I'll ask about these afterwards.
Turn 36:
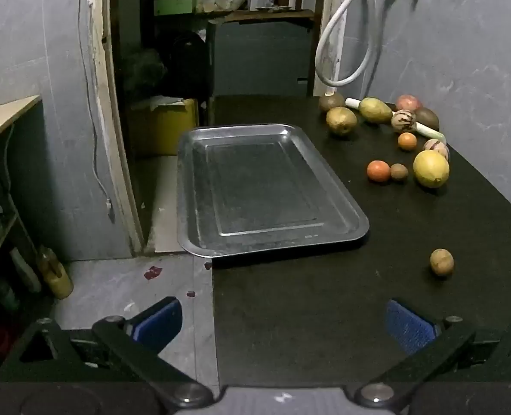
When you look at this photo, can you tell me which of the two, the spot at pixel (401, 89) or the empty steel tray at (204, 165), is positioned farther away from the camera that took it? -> The spot at pixel (401, 89)
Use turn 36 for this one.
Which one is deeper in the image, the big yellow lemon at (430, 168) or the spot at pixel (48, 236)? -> The spot at pixel (48, 236)
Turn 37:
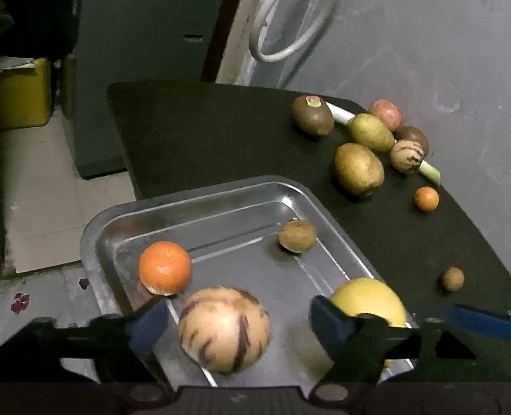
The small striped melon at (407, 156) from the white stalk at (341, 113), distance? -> 0.121 m
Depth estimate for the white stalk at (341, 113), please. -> 0.463 m
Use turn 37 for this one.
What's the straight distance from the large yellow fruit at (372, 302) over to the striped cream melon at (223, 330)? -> 0.094 m
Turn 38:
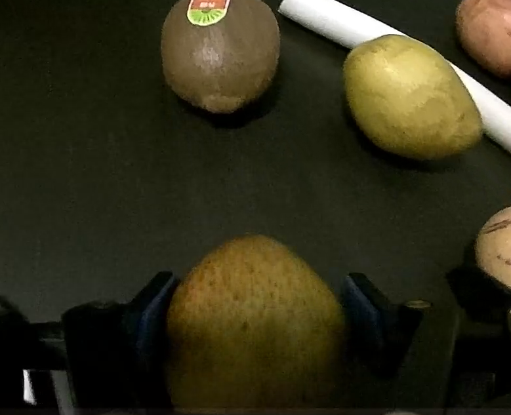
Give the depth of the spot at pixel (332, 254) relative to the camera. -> 0.201 m
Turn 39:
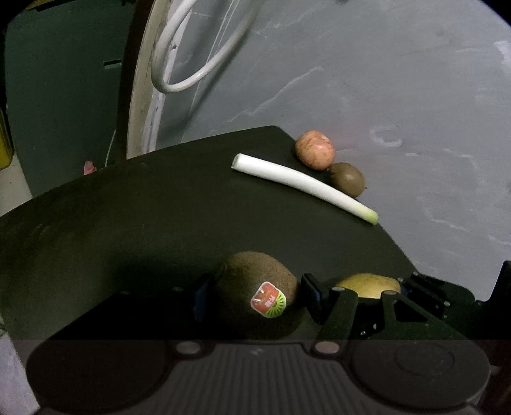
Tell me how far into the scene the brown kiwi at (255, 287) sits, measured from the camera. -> 0.122 m
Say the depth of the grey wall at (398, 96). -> 0.273 m
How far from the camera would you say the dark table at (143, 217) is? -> 0.198 m
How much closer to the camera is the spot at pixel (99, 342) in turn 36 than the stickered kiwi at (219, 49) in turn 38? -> 0.113 m
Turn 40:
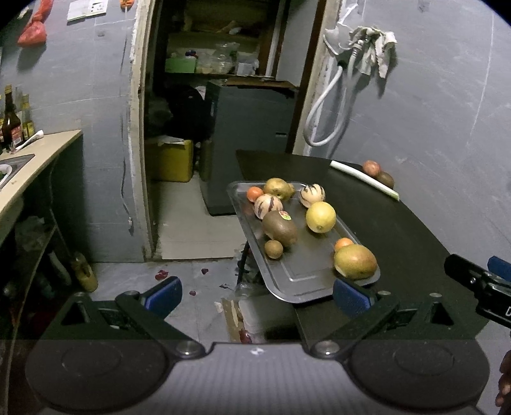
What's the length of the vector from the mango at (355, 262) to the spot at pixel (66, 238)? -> 1.303 m
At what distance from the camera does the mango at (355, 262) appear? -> 0.322 m
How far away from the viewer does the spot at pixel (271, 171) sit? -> 0.612 m
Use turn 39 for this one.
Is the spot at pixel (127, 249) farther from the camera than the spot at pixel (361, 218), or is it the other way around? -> The spot at pixel (361, 218)
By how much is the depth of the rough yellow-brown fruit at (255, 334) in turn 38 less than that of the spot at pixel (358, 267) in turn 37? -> 0.134 m
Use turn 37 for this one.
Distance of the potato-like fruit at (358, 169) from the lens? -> 0.310 m
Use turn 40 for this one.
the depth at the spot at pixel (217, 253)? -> 1.345 m
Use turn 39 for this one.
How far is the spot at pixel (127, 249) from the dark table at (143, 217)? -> 0.035 m
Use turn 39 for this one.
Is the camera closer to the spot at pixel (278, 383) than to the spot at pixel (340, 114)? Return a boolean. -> True
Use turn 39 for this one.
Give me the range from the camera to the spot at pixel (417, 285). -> 0.202 m
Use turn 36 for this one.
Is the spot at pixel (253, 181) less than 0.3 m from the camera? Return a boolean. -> False
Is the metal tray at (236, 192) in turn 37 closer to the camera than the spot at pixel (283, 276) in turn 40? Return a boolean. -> True
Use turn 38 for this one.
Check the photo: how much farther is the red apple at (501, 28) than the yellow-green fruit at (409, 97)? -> 0.067 m
